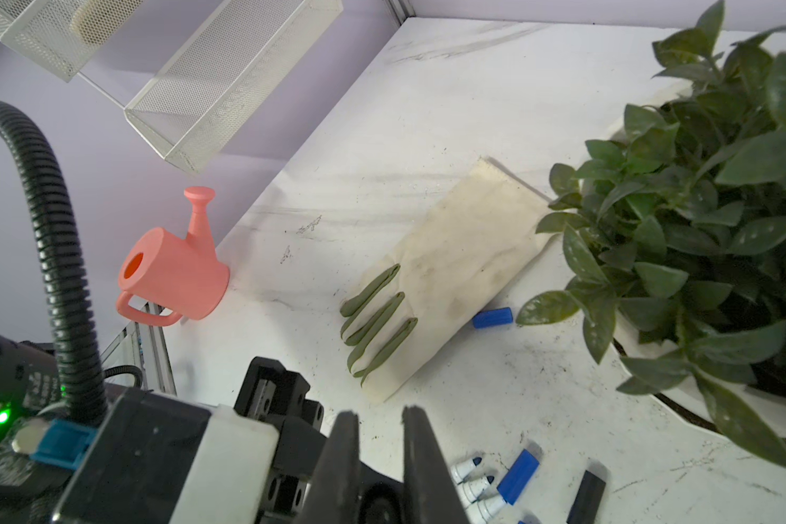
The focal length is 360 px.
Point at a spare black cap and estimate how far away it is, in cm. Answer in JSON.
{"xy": [587, 503], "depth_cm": 22.9}
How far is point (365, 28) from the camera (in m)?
0.698
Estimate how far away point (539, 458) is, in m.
0.261
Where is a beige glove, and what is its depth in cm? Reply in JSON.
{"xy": [453, 269], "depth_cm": 35.6}
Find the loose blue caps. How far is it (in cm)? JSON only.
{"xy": [519, 475], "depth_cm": 25.3}
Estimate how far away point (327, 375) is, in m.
0.390
